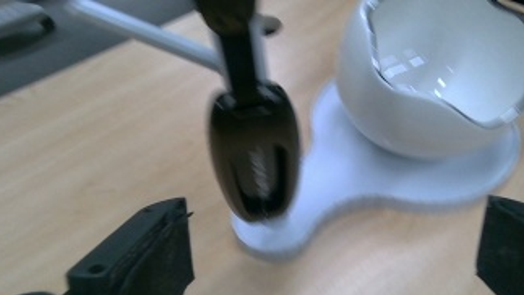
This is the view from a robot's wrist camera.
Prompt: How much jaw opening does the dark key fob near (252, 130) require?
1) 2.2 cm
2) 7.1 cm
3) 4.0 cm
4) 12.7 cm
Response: 3

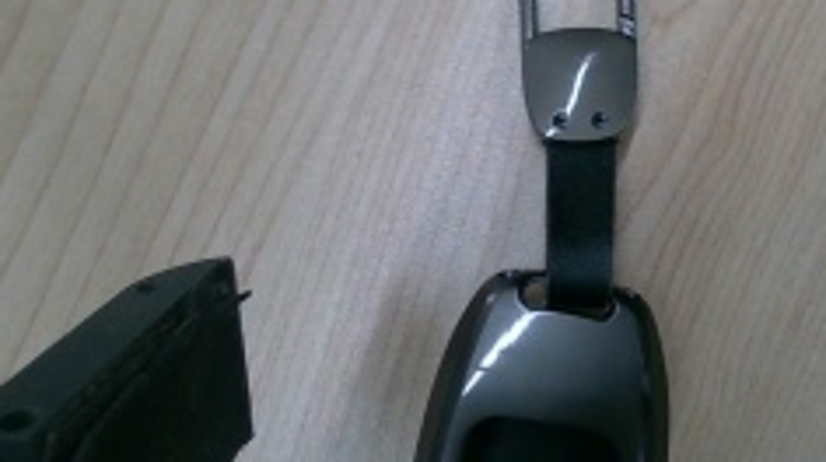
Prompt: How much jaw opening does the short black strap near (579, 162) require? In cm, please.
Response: 1.1 cm

